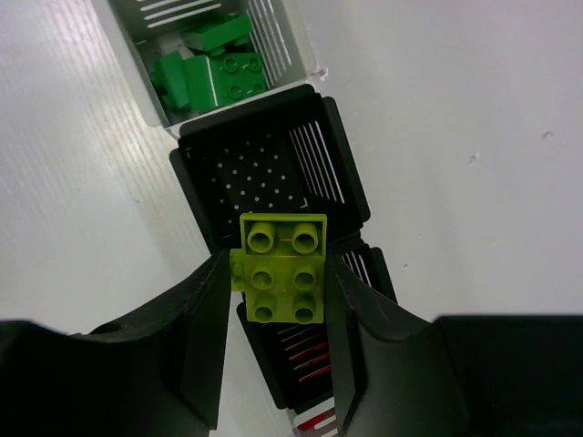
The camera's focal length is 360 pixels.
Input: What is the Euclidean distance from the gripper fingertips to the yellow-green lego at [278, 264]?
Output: My estimate: 1.4cm.
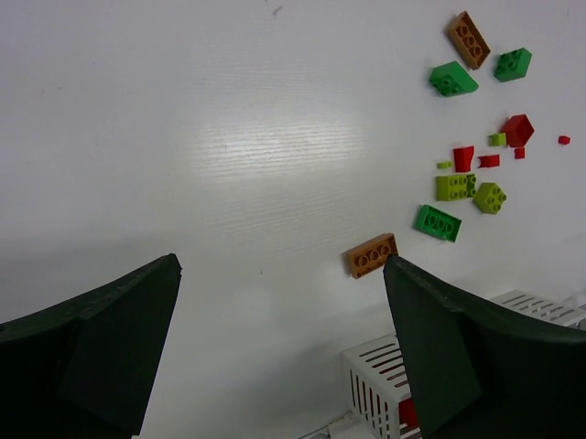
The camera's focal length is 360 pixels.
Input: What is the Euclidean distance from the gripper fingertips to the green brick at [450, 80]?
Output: My estimate: 36.9cm.
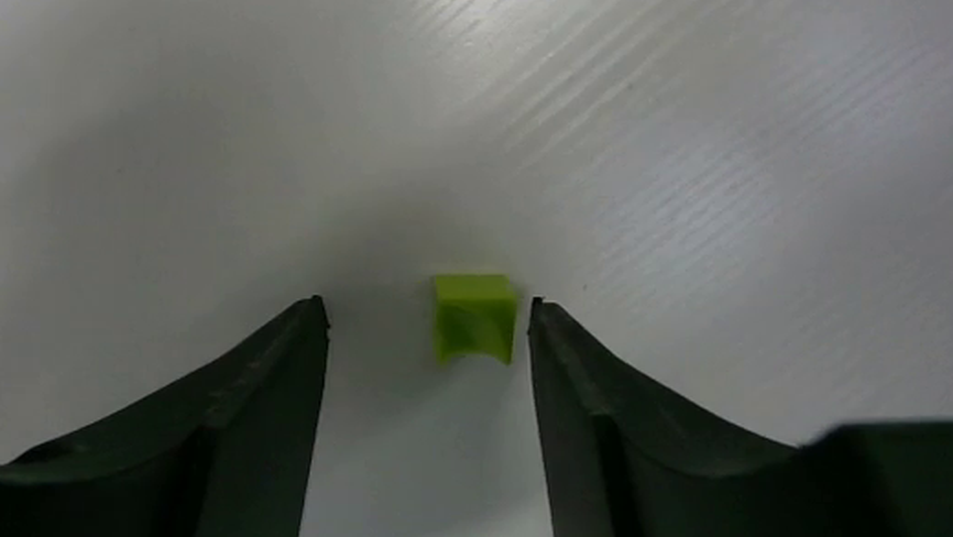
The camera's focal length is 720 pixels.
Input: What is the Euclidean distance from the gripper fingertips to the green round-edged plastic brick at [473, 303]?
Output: My estimate: 1.1cm.
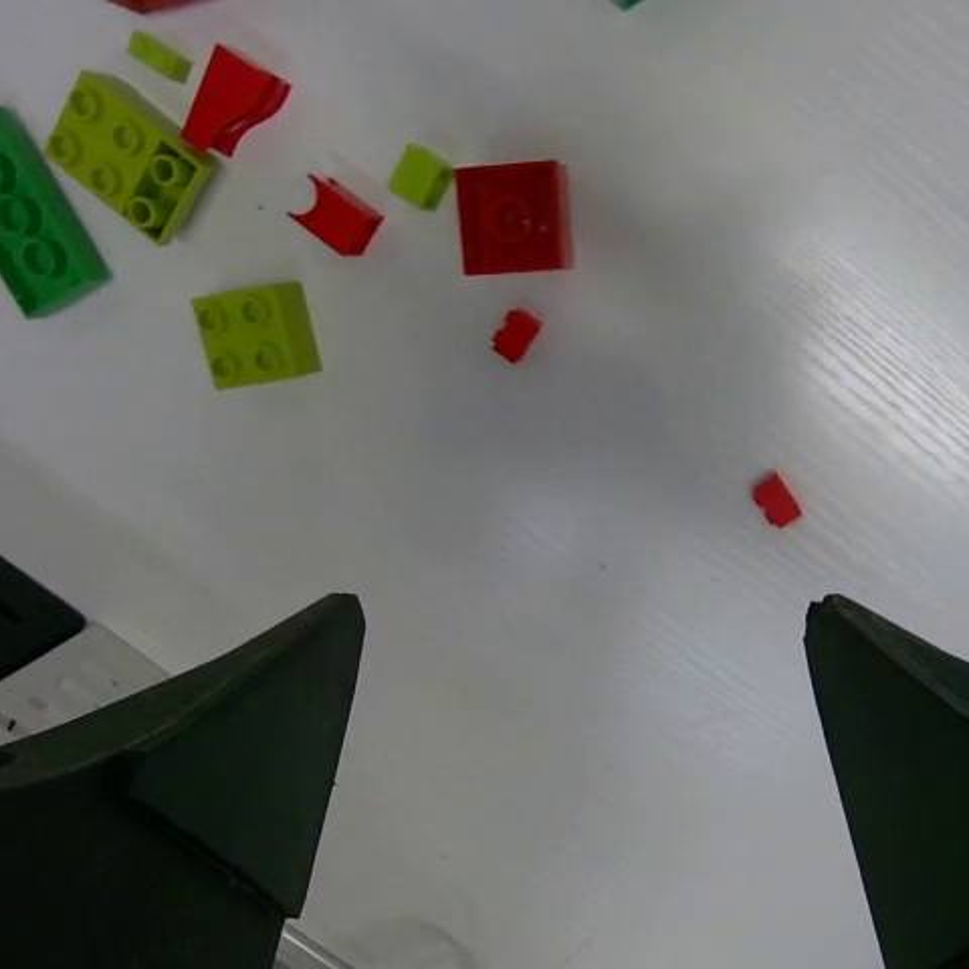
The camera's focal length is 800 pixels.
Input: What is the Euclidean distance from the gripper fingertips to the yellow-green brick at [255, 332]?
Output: My estimate: 17.7cm.
